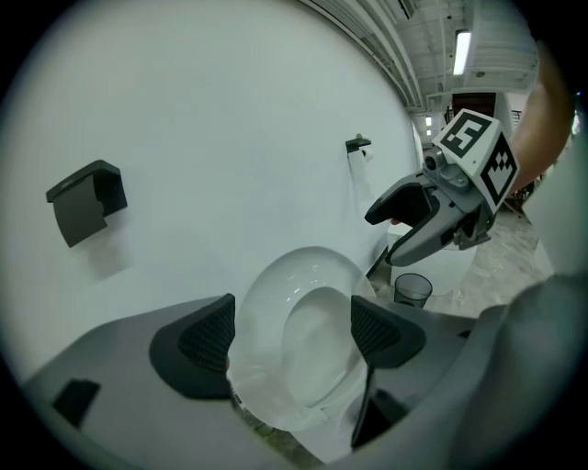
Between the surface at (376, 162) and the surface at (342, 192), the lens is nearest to the surface at (342, 192).
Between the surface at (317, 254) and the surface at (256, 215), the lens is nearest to the surface at (317, 254).
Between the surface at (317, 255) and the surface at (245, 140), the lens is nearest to the surface at (317, 255).
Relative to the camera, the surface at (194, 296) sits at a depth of 33 centimeters.
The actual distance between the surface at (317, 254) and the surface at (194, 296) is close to 37 centimeters.
